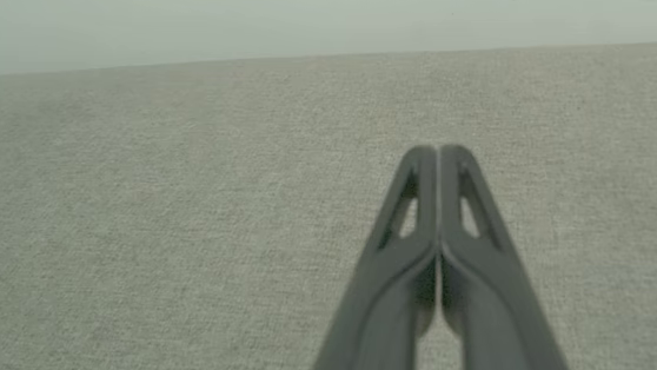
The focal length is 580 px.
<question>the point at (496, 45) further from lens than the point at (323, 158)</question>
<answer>yes</answer>
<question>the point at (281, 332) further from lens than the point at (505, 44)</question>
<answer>no</answer>
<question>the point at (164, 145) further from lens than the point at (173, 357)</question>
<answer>yes</answer>
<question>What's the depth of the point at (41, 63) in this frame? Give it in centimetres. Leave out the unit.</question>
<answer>84.3</answer>
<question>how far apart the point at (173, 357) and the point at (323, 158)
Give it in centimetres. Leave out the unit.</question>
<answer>13.7</answer>
